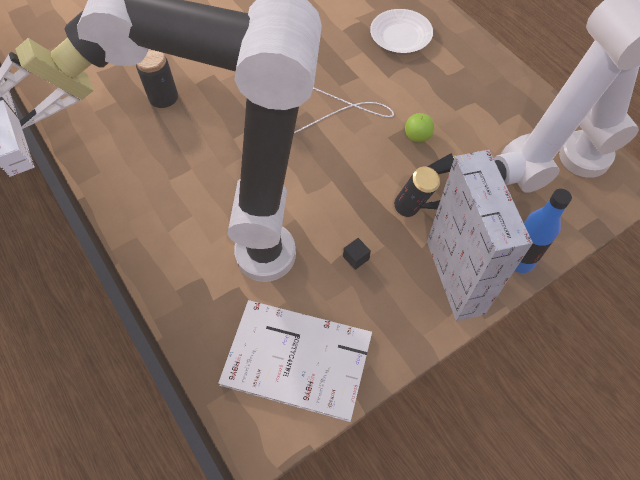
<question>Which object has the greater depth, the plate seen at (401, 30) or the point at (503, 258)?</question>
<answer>plate seen at (401, 30)</answer>
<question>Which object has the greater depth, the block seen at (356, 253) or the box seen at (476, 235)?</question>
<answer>block</answer>
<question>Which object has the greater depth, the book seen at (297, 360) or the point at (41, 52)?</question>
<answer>book seen at (297, 360)</answer>
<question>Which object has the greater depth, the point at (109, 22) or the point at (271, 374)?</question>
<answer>point at (271, 374)</answer>
